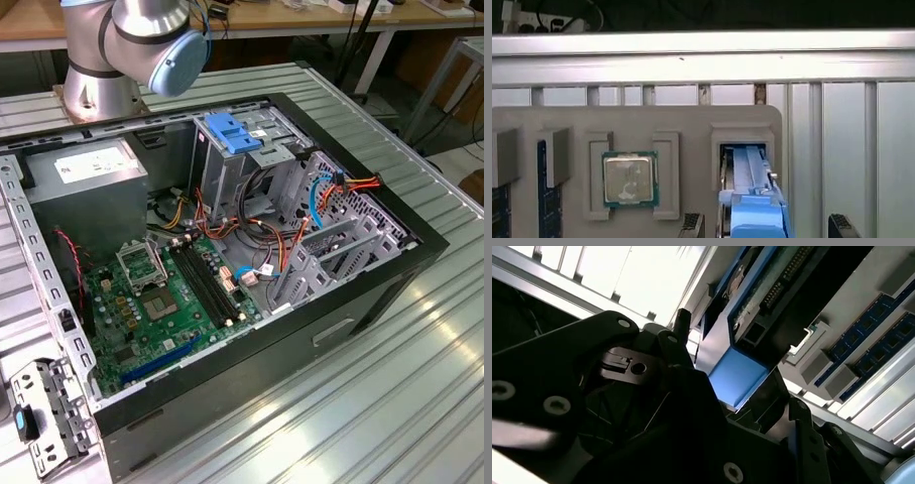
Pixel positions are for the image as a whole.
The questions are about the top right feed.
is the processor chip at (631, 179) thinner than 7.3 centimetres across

yes

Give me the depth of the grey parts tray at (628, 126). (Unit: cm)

26.7

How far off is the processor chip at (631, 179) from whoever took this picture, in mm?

256

